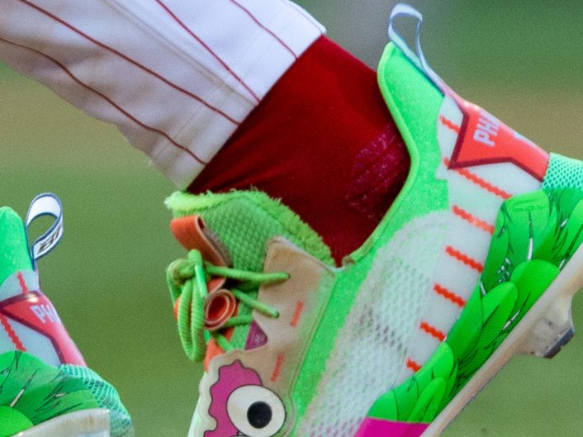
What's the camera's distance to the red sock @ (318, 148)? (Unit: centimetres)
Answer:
131.7 centimetres
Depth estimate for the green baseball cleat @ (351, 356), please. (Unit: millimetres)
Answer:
1341 millimetres
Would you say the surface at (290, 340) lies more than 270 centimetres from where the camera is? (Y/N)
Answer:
N
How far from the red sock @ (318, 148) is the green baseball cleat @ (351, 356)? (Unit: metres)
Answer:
0.096 metres
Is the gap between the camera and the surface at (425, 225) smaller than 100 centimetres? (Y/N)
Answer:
N
